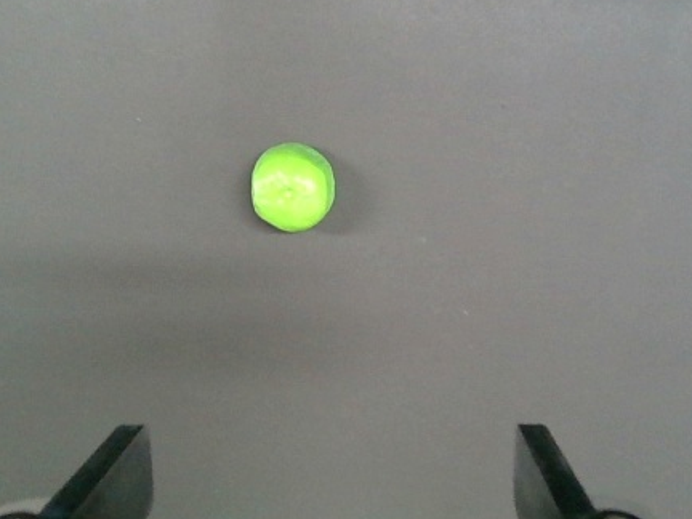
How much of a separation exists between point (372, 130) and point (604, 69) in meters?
0.221

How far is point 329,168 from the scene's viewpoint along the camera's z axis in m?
0.552

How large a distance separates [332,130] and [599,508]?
0.497 metres

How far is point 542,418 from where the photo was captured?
0.649m

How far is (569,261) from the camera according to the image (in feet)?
1.982

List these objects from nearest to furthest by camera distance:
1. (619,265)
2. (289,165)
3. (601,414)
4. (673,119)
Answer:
1. (289,165)
2. (673,119)
3. (619,265)
4. (601,414)

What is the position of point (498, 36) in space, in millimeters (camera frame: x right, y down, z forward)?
(139, -203, 549)

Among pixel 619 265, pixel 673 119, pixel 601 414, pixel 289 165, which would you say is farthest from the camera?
pixel 601 414

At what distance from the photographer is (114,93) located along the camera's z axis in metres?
0.567

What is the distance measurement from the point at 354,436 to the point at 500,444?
0.504 ft

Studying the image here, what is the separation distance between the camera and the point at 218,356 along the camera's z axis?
635mm

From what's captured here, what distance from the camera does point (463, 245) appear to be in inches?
23.67

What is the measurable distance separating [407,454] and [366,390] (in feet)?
0.283

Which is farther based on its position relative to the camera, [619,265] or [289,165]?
[619,265]

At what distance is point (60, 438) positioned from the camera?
0.661m

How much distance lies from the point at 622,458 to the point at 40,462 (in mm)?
616

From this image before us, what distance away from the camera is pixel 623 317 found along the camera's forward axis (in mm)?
619

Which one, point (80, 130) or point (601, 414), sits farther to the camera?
point (601, 414)

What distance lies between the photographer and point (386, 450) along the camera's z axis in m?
0.661

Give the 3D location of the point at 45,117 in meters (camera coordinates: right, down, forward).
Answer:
(-0.279, -0.132, 0.574)

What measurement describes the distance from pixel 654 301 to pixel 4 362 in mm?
659

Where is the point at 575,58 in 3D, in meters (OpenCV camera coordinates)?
(0.211, -0.185, 0.553)

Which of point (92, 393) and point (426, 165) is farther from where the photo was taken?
point (92, 393)
